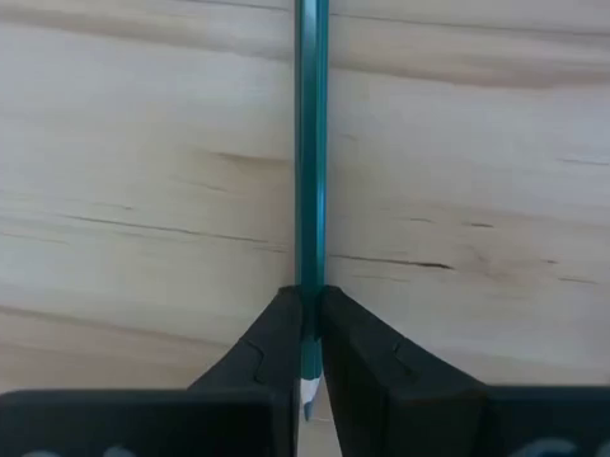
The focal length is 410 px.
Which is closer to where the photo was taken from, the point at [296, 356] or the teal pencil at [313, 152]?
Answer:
the point at [296, 356]
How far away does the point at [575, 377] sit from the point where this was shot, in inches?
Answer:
4.7 in
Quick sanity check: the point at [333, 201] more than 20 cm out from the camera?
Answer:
no
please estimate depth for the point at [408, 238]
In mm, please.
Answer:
111 mm
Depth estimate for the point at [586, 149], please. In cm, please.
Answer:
10.7 cm
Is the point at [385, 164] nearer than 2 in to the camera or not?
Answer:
no
